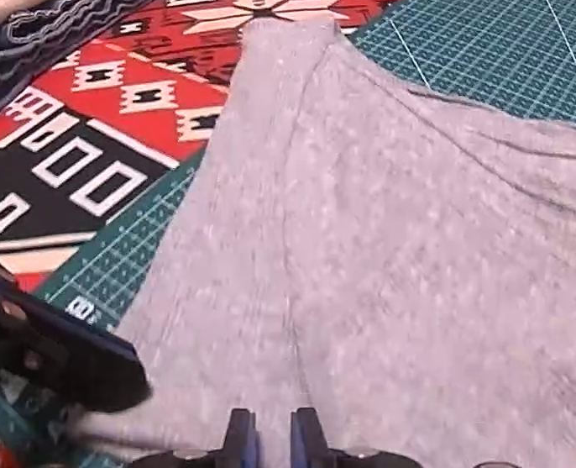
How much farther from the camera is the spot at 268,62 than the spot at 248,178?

approx. 4.9 centimeters

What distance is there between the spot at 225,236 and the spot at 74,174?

approx. 10.0 centimeters

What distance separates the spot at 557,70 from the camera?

approx. 30.1 centimeters

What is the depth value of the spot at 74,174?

approx. 27.4 centimeters

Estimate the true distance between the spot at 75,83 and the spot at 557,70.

approx. 26.3 centimeters

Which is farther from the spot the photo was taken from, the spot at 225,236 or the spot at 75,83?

the spot at 75,83

